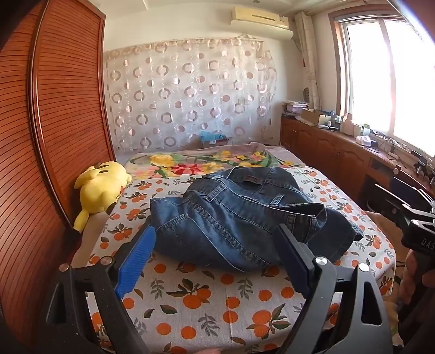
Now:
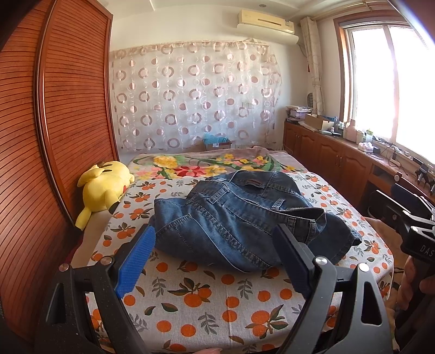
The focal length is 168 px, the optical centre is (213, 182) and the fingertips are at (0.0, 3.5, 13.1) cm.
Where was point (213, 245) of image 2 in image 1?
[211, 245]
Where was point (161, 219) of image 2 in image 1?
[157, 219]
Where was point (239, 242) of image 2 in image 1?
[238, 240]
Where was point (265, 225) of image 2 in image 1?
[264, 223]
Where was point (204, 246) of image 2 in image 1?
[202, 246]
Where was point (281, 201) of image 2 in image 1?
[280, 197]
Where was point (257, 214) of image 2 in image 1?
[256, 211]
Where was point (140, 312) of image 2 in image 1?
[140, 315]
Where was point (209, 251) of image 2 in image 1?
[206, 251]
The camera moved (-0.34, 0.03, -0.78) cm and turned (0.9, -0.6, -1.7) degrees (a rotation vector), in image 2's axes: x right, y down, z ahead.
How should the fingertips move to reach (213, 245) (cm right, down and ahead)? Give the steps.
Same point in image 1: (211, 245)
Lens distortion: small
Corrected for the turn = (211, 245) rotated by (-0.9, 0.6, 1.7) degrees = (211, 248)
Disparity in y = 248 - 245 = 3 px, too small to triangulate
Depth: about 22.8 cm
Right of the camera: about 0.0 cm
Down from the camera: about 9.1 cm
Offset = (right, down, depth) - fingertips = (0.0, 9.1, 22.8) - (0.0, 3.5, 13.1) = (0.0, 5.6, 9.7) cm
Between the fingers? no
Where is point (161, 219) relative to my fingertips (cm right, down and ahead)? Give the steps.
Same point in image 1: (157, 219)
Lens distortion: small
Corrected for the turn = (157, 219) rotated by (-0.9, 0.6, 1.7) degrees = (158, 220)
Disparity in x = 158 - 161 = -3 px, too small to triangulate
Depth: about 25.8 cm
Right of the camera: about -8.4 cm
Down from the camera: about 6.0 cm
Offset = (right, down, depth) - fingertips = (-8.4, 6.0, 25.8) - (0.0, 3.5, 13.1) = (-8.4, 2.5, 12.7) cm
Between the fingers? no
